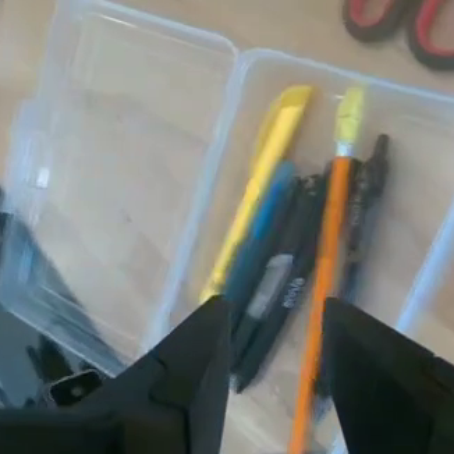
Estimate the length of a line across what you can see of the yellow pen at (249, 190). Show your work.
True size ≈ 13.5 cm
Opposite edges: (199, 299), (298, 86)
Size in the image = √((298 - 199)² + (299 - 86)²) = 235 px
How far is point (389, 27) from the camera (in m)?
0.203
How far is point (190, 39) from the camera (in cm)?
27.6
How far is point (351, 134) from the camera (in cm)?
19.8
